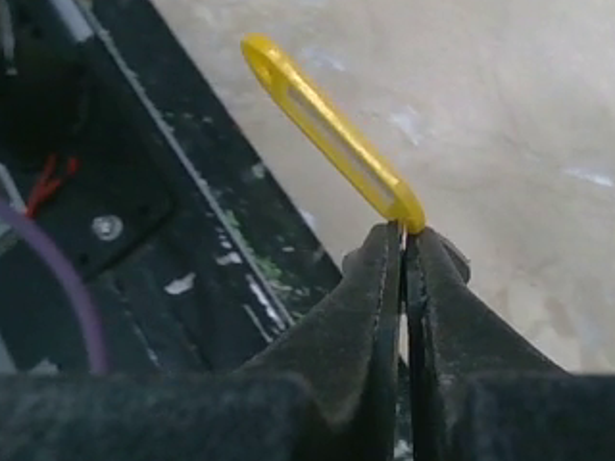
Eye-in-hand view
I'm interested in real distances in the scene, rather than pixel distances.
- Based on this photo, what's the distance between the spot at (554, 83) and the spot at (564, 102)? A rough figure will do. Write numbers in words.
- one centimetre
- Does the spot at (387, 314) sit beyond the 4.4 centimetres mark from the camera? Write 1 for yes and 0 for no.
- 1
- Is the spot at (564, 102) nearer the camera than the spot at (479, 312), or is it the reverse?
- the spot at (479, 312)
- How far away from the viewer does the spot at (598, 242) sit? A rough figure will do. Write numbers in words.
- thirty-two centimetres
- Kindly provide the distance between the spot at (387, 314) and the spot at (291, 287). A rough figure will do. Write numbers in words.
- twenty-eight centimetres
